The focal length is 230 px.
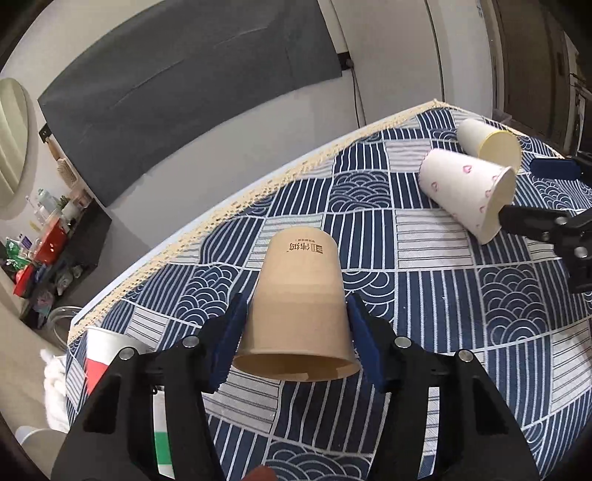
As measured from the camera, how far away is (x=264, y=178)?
343 mm

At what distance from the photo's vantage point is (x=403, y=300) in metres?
0.16

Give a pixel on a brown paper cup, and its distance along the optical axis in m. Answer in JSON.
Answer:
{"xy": [300, 307], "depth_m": 0.101}

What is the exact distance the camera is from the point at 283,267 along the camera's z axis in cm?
12.3

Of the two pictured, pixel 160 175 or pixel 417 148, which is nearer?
pixel 417 148

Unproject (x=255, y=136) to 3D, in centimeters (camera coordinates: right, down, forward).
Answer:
(-16.0, -41.3, 83.3)

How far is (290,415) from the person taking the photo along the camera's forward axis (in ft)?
0.41

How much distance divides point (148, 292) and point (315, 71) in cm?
96.1

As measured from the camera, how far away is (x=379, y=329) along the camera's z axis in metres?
0.08

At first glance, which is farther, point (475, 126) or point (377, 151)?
point (377, 151)

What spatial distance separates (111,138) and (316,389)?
924 mm

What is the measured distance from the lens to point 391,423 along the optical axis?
0.04 metres

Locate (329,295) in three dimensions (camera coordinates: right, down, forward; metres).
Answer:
(0.017, 0.027, 0.110)

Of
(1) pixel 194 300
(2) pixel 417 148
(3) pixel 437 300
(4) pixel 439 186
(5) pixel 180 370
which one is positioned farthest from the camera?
(2) pixel 417 148

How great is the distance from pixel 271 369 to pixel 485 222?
0.620 feet

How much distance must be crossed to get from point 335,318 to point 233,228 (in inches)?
8.13

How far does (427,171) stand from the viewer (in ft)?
0.62

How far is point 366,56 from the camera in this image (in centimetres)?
68.8
